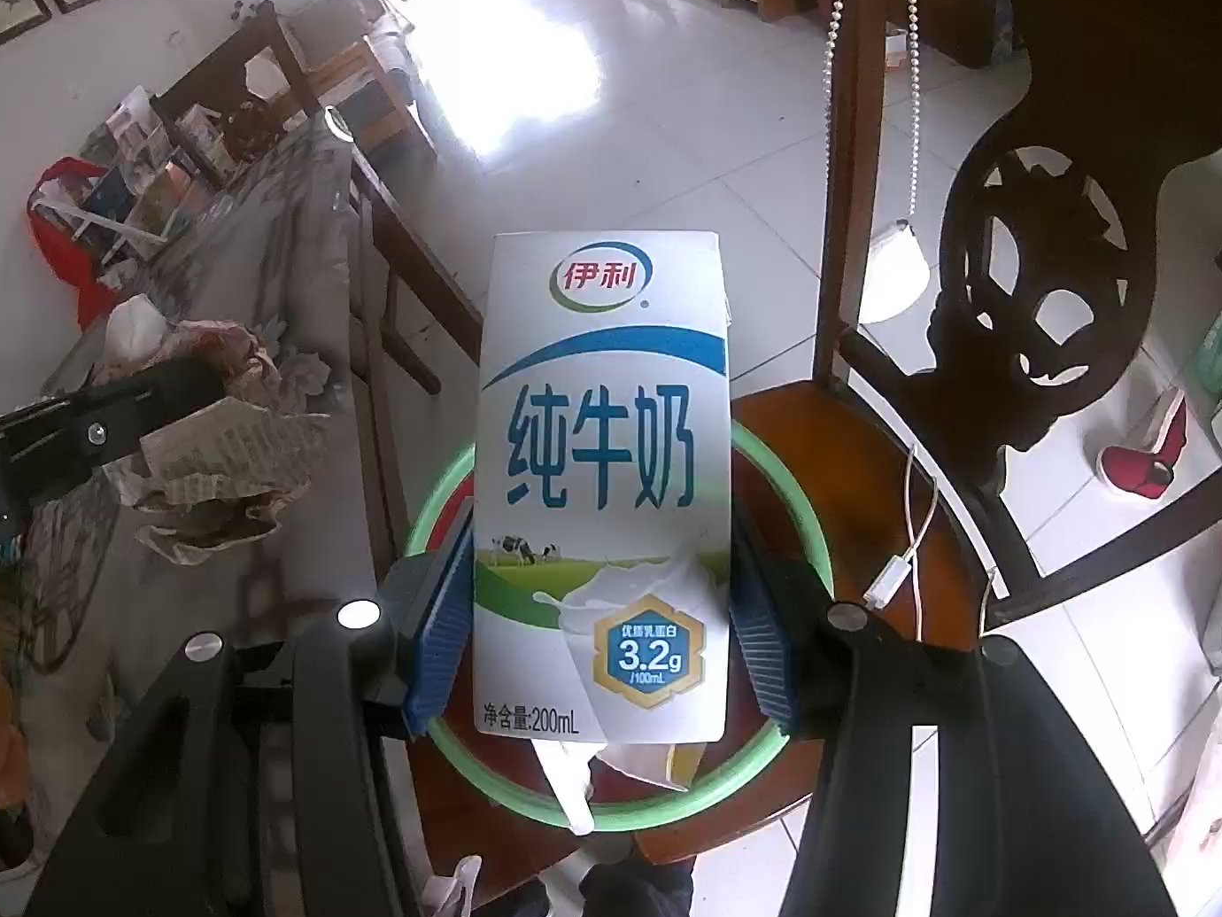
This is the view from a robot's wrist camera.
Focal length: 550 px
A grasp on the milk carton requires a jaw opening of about 2 in.
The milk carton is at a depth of 4 in.
